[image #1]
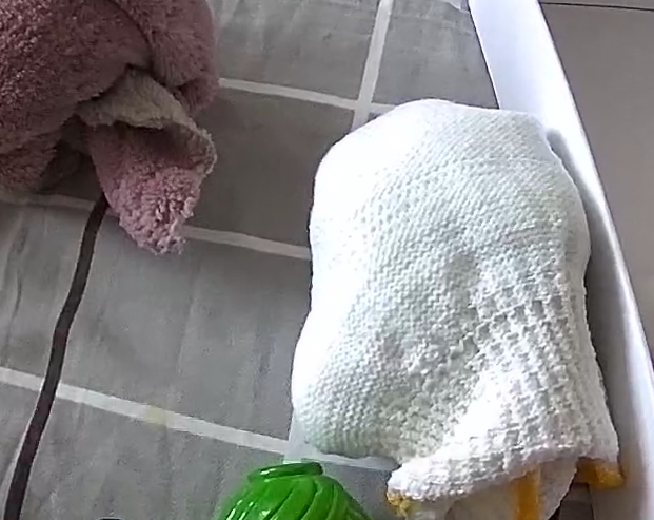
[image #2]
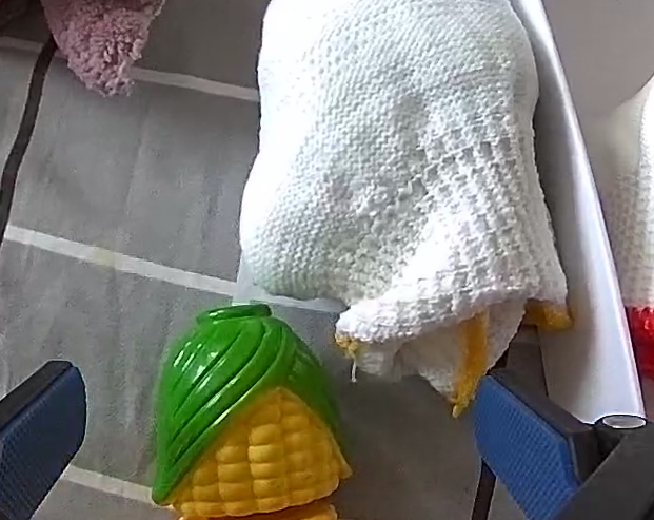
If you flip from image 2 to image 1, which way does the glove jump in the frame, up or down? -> down
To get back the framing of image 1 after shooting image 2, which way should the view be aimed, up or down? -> up
